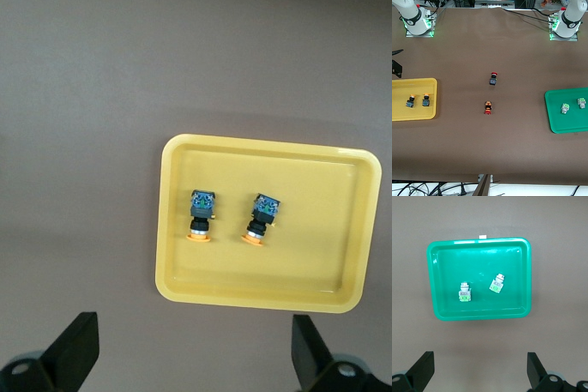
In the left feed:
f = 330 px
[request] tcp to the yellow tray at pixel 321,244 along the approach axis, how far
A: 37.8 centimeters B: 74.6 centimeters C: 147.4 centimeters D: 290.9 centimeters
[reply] A
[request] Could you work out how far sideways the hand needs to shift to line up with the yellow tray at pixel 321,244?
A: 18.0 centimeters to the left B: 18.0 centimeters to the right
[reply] B
